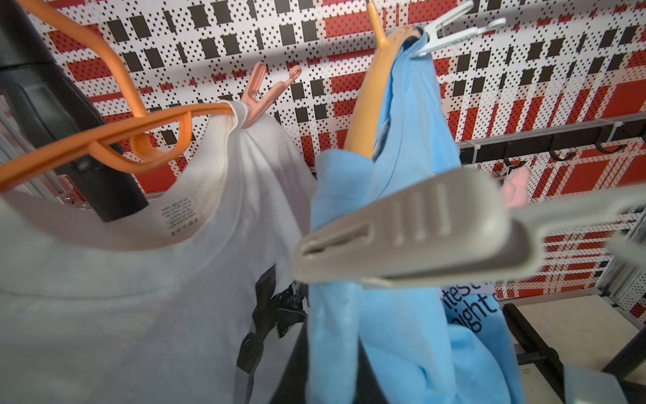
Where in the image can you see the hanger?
[370,98]

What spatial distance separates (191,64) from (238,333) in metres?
0.34

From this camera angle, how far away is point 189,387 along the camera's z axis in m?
0.14

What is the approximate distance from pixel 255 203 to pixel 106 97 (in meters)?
0.32

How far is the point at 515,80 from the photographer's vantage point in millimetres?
365

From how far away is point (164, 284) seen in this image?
127 millimetres

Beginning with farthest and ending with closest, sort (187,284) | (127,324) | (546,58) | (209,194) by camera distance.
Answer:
1. (546,58)
2. (209,194)
3. (187,284)
4. (127,324)

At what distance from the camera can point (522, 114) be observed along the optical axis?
0.40m

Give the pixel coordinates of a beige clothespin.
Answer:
(420,227)

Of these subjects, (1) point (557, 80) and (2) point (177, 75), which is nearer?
(2) point (177, 75)

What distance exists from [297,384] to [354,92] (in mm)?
365

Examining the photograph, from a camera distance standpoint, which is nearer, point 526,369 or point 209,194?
point 209,194

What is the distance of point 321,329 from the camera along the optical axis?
67 millimetres

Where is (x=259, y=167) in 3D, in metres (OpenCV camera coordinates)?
(-0.069, -0.031, 0.234)

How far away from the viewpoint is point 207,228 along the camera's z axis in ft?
0.51

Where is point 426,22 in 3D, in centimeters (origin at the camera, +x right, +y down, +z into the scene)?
(13.9, -23.2, 31.6)

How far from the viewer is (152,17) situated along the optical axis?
295 mm

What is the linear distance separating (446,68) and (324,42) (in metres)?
0.19

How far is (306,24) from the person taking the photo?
0.31 m

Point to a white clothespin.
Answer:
(435, 40)
